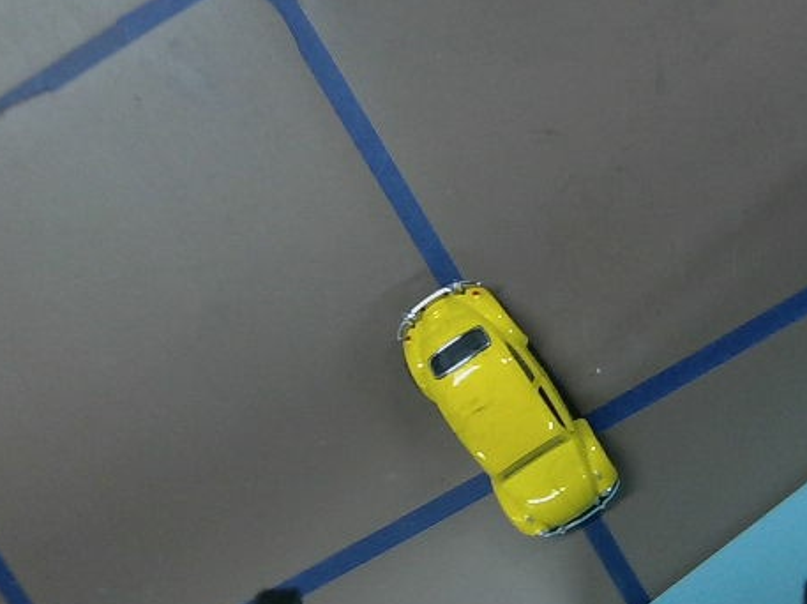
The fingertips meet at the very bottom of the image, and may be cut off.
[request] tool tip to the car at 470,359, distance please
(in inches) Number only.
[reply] 6.3
